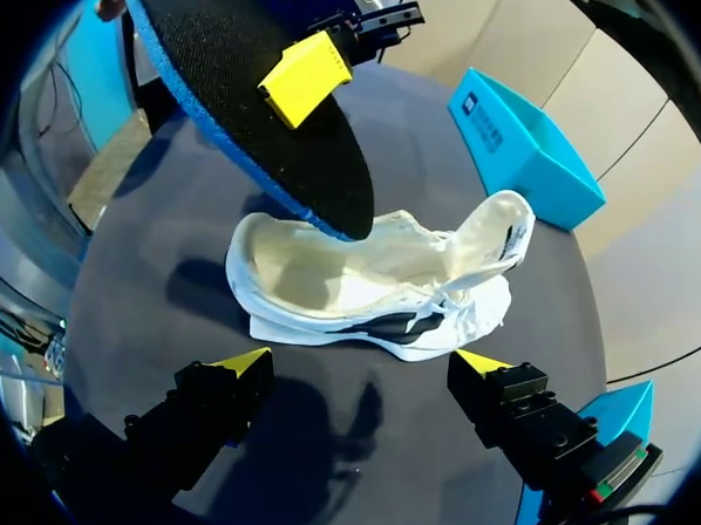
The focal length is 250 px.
Which is nearer to the camera, would you say: the shoe at (369,284) or the insole at (247,129)?
[a] the insole
[b] the shoe
Answer: a
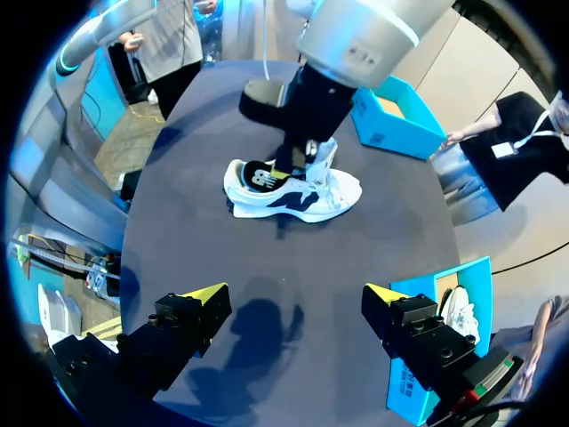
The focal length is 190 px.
Which is nearer to the camera, would you say: pixel (422,309) or the white shoe at (301,198)?
[a] pixel (422,309)
[b] the white shoe at (301,198)
Answer: a
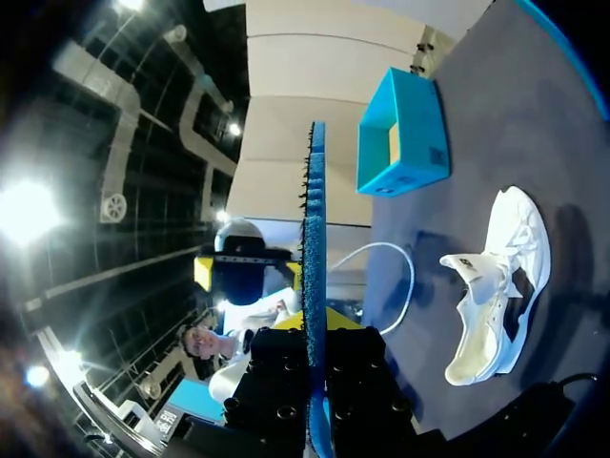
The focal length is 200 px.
Which is nearer to the camera, would you say: pixel (237,111) or pixel (230,171)?
[a] pixel (237,111)
[b] pixel (230,171)
Answer: a
